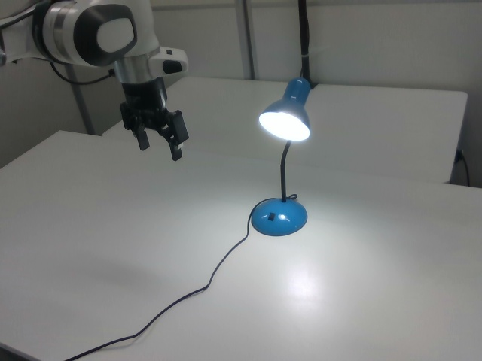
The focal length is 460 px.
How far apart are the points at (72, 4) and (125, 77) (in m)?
0.15
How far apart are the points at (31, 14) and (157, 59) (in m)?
0.20
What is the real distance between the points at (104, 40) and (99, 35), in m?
0.01
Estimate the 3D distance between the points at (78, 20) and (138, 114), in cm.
23.9
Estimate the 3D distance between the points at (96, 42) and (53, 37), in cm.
7.1
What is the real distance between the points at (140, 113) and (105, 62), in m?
0.18
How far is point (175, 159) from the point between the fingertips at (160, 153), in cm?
5.1
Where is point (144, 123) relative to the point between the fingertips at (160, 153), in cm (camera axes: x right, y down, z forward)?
-2.5, -5.6, -4.0
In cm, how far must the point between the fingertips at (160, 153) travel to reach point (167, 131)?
7.6
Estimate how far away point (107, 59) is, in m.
0.70
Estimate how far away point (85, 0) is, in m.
0.68
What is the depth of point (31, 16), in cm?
70.6
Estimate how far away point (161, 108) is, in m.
0.84
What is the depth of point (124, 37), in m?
0.71
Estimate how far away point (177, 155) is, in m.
0.88
